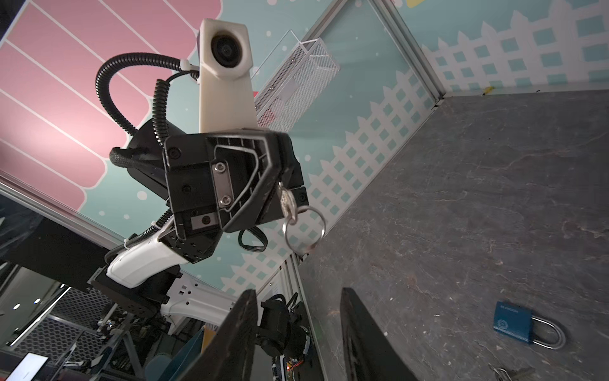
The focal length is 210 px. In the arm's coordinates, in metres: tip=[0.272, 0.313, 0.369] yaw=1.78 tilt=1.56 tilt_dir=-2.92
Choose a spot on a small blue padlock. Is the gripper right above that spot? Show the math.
Small blue padlock: pixel (514, 318)
Where the gripper would land: below the image
Gap right in the image ≈ 0.071 m
Gap up in the image ≈ 0.108 m
Image right, in the arm's axes = (cos(yaw), sin(yaw)) = (cos(1.78), sin(1.78)) = (-0.208, 0.978)
Image up, in the arm's axes = (-sin(yaw), cos(yaw)) = (-0.978, -0.208)
Move = gap right · image right + gap up · image up = 0.071 · (-0.208, 0.978) + 0.108 · (-0.978, -0.208) = (-0.120, 0.047) m
New position = tip + move = (0.272, 0.313) + (-0.120, 0.047) = (0.152, 0.360) m
Distance to move = √((-0.120)² + 0.047²) = 0.129 m
Lined up (within 0.02 m)? 0.129 ≥ 0.02, so no
